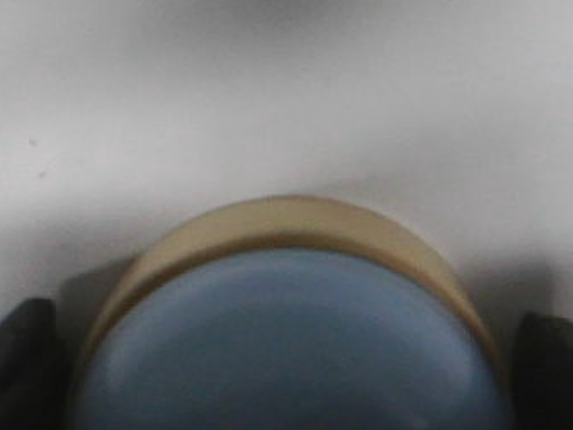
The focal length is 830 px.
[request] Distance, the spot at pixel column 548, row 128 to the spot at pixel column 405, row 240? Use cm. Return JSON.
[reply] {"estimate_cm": 2.6}
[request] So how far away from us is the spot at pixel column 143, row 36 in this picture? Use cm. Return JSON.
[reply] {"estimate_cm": 11.3}
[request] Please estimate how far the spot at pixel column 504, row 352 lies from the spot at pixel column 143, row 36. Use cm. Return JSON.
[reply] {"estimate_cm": 6.9}
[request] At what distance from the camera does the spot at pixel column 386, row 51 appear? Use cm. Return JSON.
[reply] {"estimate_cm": 11.4}
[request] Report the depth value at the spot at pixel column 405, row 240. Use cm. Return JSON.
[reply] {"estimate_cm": 11.5}
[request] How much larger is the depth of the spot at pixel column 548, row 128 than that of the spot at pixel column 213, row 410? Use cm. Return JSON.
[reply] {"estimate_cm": 2.7}
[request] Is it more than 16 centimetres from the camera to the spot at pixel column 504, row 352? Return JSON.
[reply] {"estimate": false}
